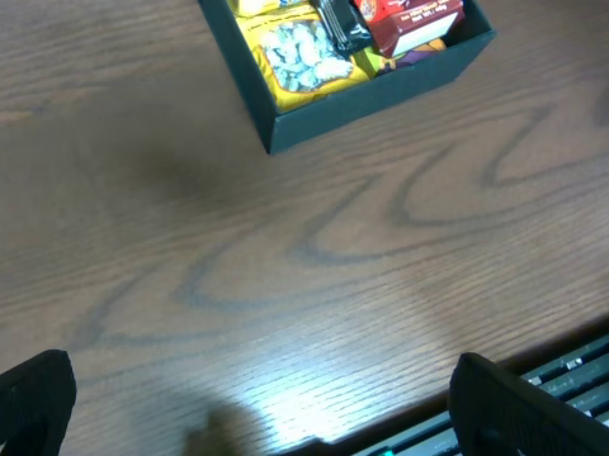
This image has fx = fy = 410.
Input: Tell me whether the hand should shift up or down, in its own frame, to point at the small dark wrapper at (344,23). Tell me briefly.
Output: Move the gripper up.
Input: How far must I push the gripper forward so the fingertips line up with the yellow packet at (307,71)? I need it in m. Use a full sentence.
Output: The axial distance from the jaws to the yellow packet at (307,71) is 0.320 metres.
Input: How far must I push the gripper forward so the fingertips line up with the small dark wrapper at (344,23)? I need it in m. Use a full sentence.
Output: The axial distance from the jaws to the small dark wrapper at (344,23) is 0.332 metres.
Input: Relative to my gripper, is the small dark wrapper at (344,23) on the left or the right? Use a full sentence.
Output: The lateral correction needed for the small dark wrapper at (344,23) is to the right.
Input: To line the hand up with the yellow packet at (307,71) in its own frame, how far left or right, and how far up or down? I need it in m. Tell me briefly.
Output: Shift 0.044 metres right and 0.037 metres up.
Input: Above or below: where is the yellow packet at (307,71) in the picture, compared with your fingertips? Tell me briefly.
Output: In the picture, the yellow packet at (307,71) is above the fingertips.
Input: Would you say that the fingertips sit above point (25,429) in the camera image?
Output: Yes.
